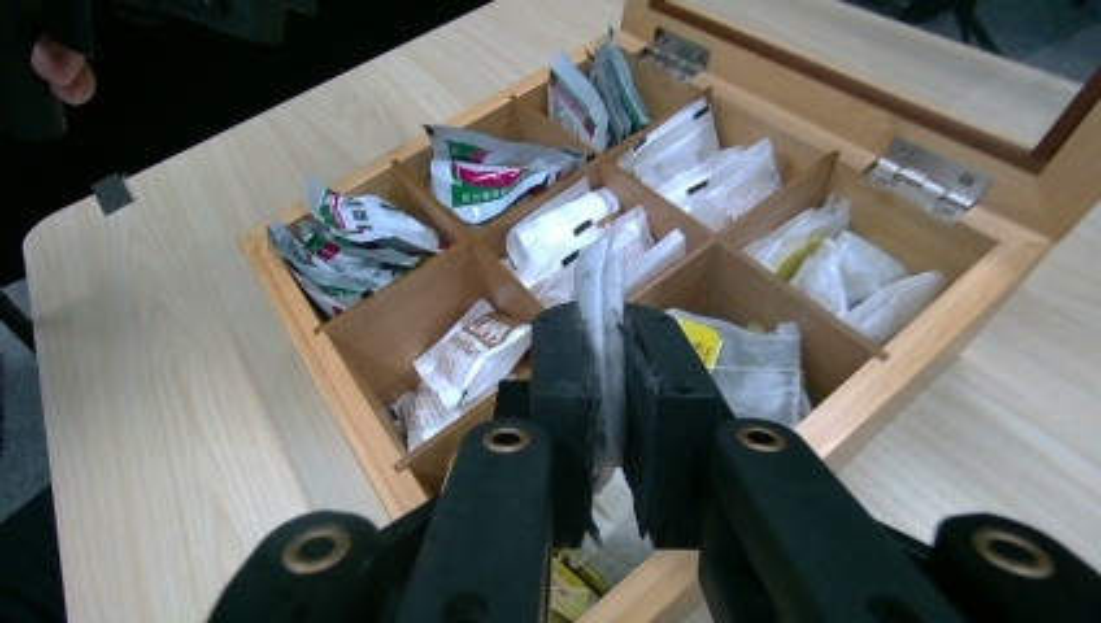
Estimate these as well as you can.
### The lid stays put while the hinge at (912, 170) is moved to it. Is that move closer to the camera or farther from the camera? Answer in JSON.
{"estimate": "farther"}

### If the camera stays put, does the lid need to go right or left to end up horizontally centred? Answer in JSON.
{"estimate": "left"}

